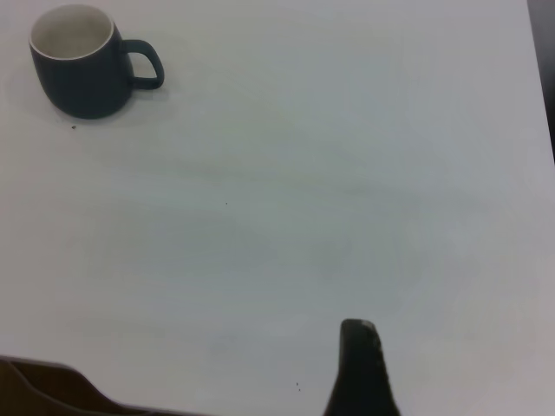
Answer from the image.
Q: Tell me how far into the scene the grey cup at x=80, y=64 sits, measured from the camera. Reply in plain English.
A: In camera coordinates, the grey cup at x=80, y=64 has a depth of 501 millimeters.
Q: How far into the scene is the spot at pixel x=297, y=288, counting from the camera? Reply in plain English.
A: Measured from the camera, the spot at pixel x=297, y=288 is 493 millimeters away.
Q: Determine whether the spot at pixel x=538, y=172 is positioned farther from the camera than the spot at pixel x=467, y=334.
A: Yes.
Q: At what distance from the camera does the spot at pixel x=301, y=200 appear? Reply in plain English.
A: In camera coordinates, the spot at pixel x=301, y=200 has a depth of 537 millimeters.
